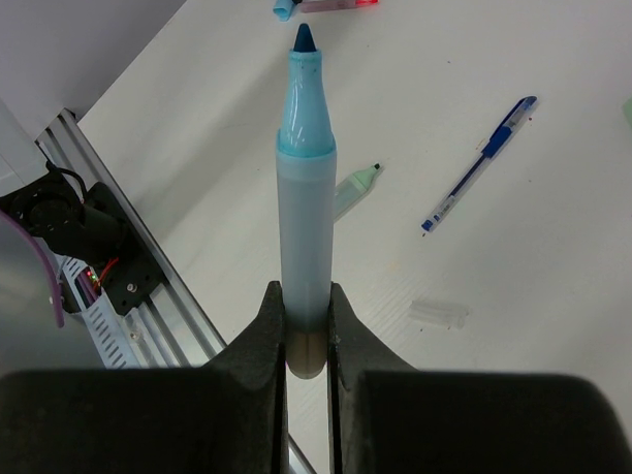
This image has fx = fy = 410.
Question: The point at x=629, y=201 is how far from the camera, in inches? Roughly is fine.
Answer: 12 in

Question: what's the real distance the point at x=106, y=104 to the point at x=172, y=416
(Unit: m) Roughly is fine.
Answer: 0.70 m

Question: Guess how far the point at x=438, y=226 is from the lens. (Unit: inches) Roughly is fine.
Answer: 14 in

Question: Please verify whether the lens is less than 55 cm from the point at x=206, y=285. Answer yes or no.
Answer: yes

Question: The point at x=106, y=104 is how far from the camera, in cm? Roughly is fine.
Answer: 62 cm

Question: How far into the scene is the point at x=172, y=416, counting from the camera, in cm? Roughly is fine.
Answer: 3 cm

